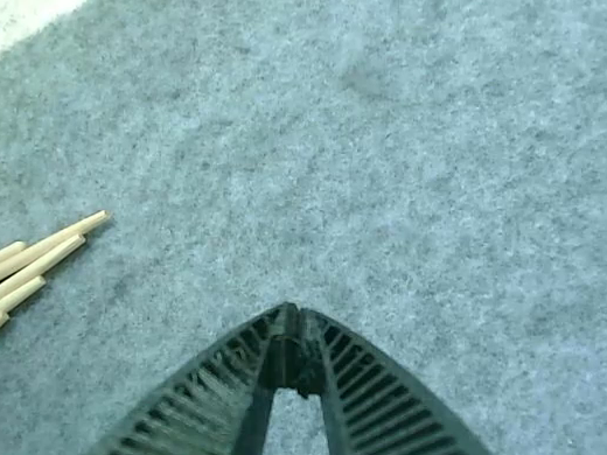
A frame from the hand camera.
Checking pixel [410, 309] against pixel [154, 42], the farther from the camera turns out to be pixel [154, 42].
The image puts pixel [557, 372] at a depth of 14.2 cm.
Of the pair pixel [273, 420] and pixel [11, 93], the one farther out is pixel [11, 93].
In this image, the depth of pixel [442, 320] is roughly 15.6 cm.
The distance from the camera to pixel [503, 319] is 15.1 cm.
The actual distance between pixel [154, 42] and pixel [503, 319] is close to 18.1 cm.
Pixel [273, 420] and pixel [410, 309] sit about 5.3 cm from each other.
